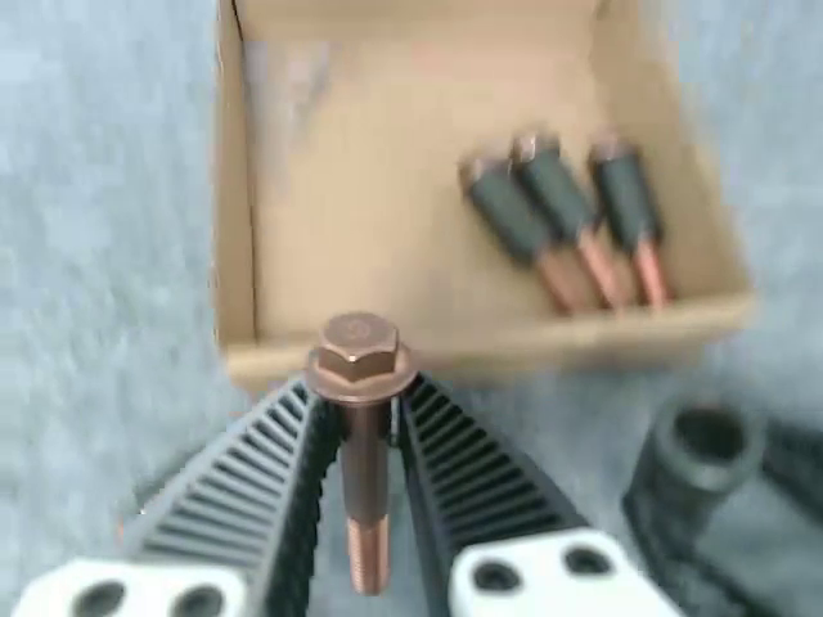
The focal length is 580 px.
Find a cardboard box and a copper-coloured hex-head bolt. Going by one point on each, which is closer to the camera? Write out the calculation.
Cardboard box: pixel (364, 224), depth ~ 24.4 cm
Copper-coloured hex-head bolt: pixel (361, 365), depth ~ 11.0 cm
Comparison: 11.0 < 24.4
Answer: copper-coloured hex-head bolt
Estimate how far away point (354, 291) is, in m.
0.229
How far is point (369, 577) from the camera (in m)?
0.148
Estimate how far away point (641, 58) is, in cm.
24.0
